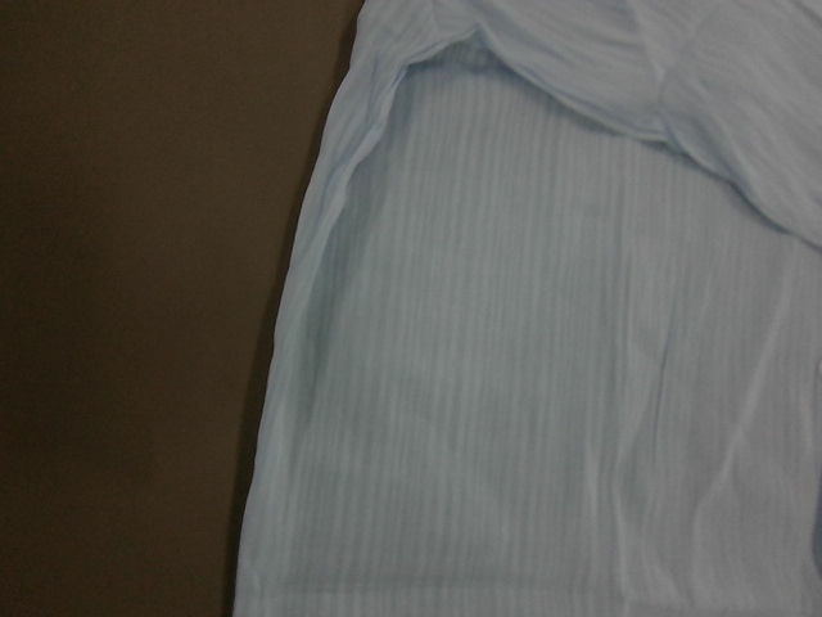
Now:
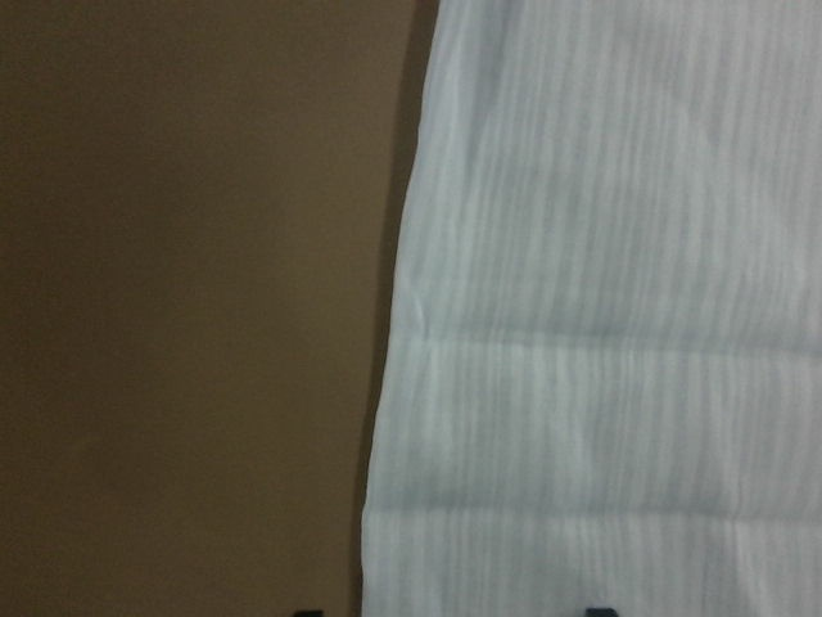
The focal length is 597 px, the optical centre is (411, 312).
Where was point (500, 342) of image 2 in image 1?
[314, 592]
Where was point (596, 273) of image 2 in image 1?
[378, 538]
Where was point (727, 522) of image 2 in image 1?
out of view
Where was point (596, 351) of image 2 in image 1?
[379, 592]
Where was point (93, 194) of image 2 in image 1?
out of view
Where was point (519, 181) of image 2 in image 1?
[326, 479]
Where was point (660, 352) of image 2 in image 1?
[421, 588]
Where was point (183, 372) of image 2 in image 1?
out of view
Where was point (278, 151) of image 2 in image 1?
[150, 467]
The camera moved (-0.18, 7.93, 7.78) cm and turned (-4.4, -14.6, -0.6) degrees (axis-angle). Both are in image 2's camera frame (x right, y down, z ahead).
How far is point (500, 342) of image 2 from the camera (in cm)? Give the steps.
In image 1: (314, 592)
Lens distortion: small
Without the rotation = (314, 592) rotated by (4.4, 14.6, 0.6) degrees = (465, 535)
Shift in y = 535 - 342 = 193 px
Pixels from centre = 535 - 312 = 223 px
Depth = (focal length * move down - pixels from centre * move ahead) / shift = (597 * 7.93 - 223 * 7.78) / 193 = (4734.21 - 1734.94) / 193 = 2999.27 / 193 = 15.5 cm
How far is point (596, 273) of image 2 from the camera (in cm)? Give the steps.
In image 1: (378, 538)
Lens distortion: small
Without the rotation = (378, 538) rotated by (4.4, 14.6, 0.6) degrees = (529, 491)
Shift in y = 491 - 273 = 218 px
Pixels from centre = 491 - 312 = 179 px
Depth = (focal length * move down - pixels from centre * move ahead) / shift = (597 * 7.93 - 179 * 7.78) / 218 = (4734.21 - 1392.62) / 218 = 3341.59 / 218 = 15.3 cm
